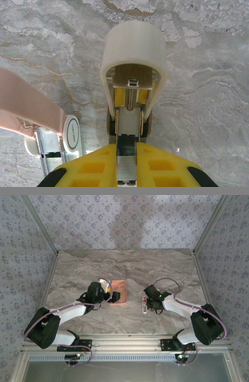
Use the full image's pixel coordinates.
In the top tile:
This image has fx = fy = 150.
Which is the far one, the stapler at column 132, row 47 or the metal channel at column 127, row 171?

the metal channel

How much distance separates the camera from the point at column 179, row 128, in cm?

11.6cm

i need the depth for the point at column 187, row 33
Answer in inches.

4.3in

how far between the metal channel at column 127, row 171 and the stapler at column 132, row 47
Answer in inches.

3.3in

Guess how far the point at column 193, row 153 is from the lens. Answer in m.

0.118m

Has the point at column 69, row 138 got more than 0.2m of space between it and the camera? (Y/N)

N

